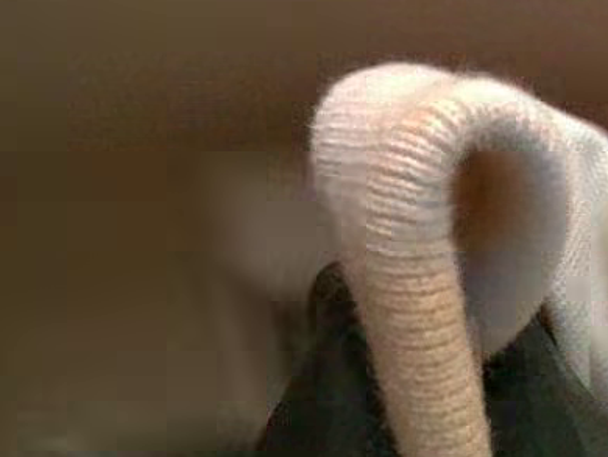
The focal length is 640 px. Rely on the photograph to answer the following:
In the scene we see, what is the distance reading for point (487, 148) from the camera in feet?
0.197

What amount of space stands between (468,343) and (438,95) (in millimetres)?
24

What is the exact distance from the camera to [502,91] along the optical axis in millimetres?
59

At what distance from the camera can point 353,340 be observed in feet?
0.214

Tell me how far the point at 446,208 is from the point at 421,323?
1.1 centimetres

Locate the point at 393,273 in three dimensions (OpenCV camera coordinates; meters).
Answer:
(0.008, 0.004, 0.058)

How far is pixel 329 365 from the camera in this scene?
0.210 feet

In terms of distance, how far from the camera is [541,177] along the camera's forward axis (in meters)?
0.061

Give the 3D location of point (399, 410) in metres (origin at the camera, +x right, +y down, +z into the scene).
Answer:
(0.009, 0.017, 0.058)

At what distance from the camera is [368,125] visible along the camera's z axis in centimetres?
6.1

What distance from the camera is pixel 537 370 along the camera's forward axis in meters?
0.063

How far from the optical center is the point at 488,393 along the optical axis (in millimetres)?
62

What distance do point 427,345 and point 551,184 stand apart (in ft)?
0.067

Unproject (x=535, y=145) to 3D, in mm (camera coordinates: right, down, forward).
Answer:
(23, -8, 60)

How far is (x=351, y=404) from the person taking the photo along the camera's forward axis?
60 millimetres

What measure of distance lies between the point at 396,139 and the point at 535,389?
0.029m
